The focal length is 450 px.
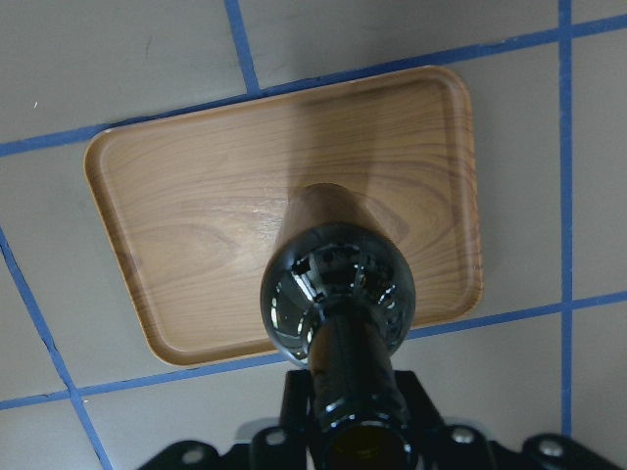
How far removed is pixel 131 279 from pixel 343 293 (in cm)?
28.1

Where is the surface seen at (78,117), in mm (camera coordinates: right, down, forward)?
(-188, -95, 359)

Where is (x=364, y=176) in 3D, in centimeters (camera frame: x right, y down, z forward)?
(4.1, -5.1, 38.0)

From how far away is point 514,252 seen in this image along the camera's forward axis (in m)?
0.408

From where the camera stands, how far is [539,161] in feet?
1.248

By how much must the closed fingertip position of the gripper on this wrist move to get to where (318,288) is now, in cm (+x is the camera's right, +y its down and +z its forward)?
(-1.1, -3.6, 2.7)

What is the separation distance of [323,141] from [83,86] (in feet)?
0.627

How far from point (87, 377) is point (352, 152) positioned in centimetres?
33.3

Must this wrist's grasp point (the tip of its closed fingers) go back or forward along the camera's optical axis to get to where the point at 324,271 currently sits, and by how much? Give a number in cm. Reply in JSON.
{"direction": "forward", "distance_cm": 3.0}

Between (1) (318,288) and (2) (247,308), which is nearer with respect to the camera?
(1) (318,288)

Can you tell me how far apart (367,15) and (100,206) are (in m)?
0.263

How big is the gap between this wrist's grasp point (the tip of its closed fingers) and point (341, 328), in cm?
2.5

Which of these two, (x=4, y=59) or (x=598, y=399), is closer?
(x=4, y=59)

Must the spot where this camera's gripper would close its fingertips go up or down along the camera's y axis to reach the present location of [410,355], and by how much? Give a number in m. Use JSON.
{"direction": "down", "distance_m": 0.058}

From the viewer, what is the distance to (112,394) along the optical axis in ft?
1.476

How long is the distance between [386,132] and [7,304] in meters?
0.371

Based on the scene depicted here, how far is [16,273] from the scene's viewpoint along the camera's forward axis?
15.84 inches

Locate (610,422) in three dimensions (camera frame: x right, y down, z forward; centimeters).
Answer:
(31.2, 19.6, 47.9)

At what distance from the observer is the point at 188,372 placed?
0.444 metres

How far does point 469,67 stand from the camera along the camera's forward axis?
0.354 meters

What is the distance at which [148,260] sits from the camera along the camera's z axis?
400mm

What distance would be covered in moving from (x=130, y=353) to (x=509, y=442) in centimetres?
40.2

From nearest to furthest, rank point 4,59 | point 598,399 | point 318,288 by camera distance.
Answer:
point 318,288 < point 4,59 < point 598,399

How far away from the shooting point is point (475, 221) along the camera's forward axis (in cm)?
39.2

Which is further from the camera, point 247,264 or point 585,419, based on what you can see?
point 585,419

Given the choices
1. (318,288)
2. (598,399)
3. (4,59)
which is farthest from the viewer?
(598,399)

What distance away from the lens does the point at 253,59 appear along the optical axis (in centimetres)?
34.8
